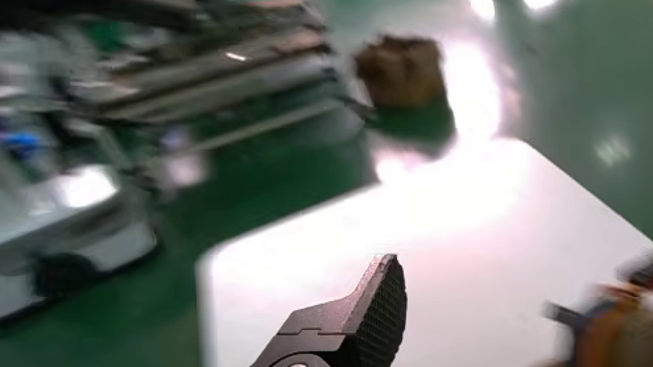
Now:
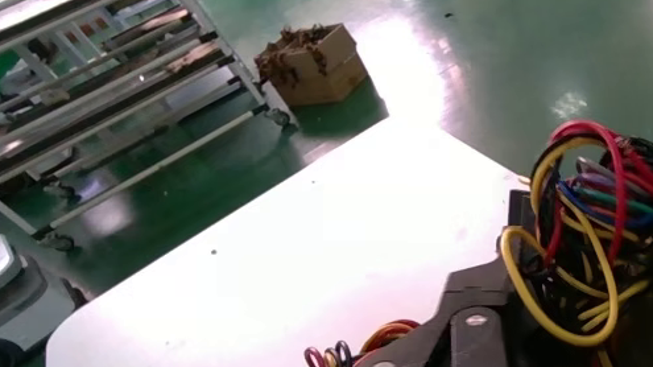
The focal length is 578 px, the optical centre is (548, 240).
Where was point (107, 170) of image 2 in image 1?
[192, 127]
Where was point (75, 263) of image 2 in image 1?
[154, 203]
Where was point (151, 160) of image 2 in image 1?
[232, 125]
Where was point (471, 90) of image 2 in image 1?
[532, 121]
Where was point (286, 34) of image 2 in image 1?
[385, 40]
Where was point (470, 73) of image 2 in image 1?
[533, 104]
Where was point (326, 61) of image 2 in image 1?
[413, 69]
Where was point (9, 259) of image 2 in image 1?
[117, 189]
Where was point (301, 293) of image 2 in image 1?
[422, 267]
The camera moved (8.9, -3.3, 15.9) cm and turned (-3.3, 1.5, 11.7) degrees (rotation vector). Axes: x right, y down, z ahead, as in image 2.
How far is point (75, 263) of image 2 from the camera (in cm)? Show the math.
Same point in image 1: (154, 203)
Lens distortion: small
Without the rotation = (154, 203) rotated by (3.3, -1.5, -11.7) degrees = (128, 253)
Shift in x = 128 - 75 = 53 px
Pixels from centre = 128 - 548 = -420 px
Depth = (focal length * move right - pixels from centre * move ahead) / shift = (578 * 8.9 - (-420) * 15.9) / 53 = (5144.2 - (-6678)) / 53 = 11822.2 / 53 = 223.1 cm
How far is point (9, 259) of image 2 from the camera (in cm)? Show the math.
Same point in image 1: (117, 189)
Lens distortion: too large to triangulate
Depth: about 175.1 cm
